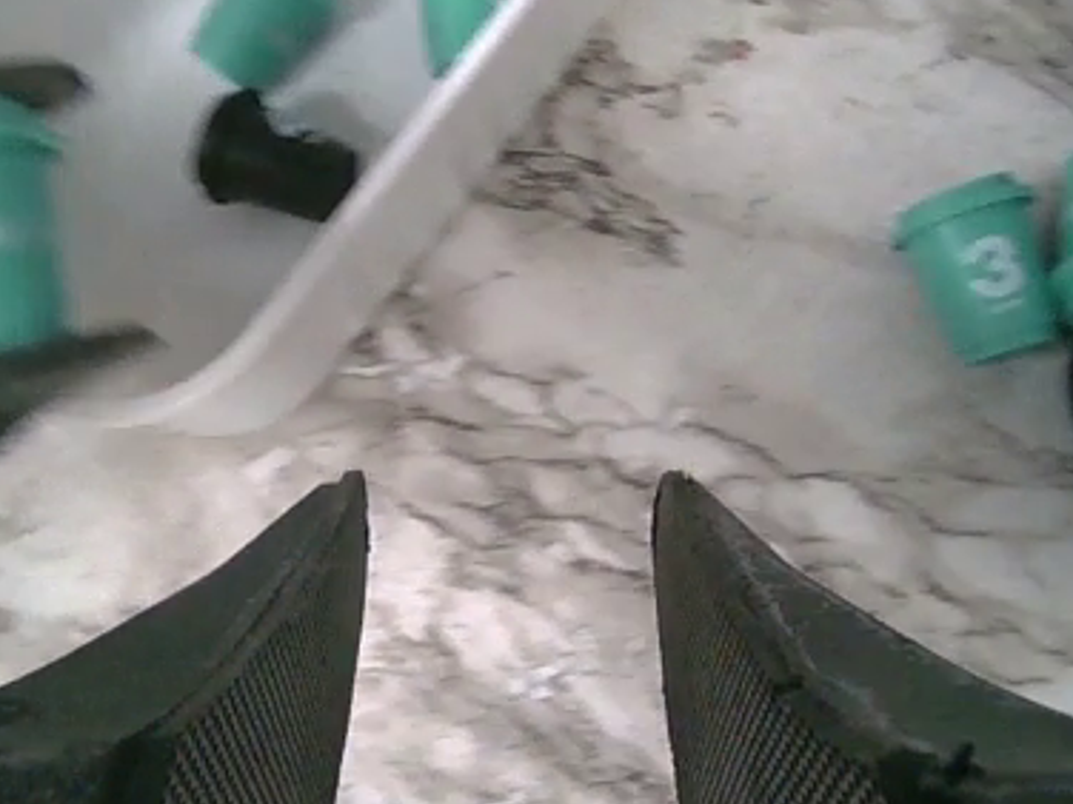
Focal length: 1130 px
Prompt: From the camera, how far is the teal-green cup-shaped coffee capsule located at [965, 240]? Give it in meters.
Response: The camera is 0.273 m from the teal-green cup-shaped coffee capsule located at [965, 240].

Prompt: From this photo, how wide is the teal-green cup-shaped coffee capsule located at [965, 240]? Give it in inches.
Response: 1.1 in wide.

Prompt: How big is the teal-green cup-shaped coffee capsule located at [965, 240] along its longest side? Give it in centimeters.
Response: Around 4.2 cm, longest side.

